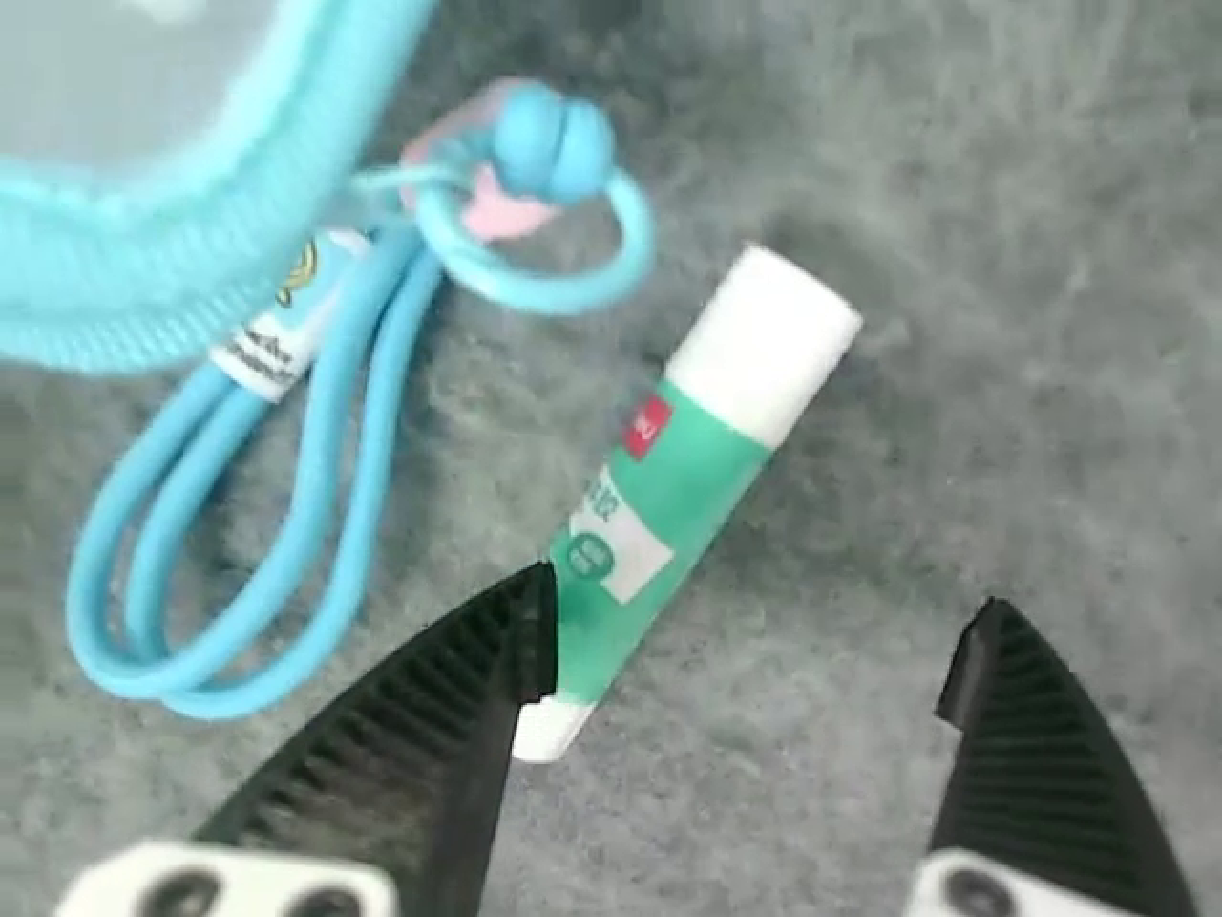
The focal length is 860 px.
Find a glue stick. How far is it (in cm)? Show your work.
Position in the image: (669, 497)
Edges: (599, 472), (709, 545)
Size in pixels = √((709 - 599)² + (545 - 472)²) = 132 px
Real size ≈ 2.1 cm
Depth = focal length × real size / size in pixels = 860 × 2.1 / 132 = 13.7 cm
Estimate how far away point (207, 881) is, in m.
0.071
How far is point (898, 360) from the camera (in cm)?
13.6
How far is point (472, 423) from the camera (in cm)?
14.1
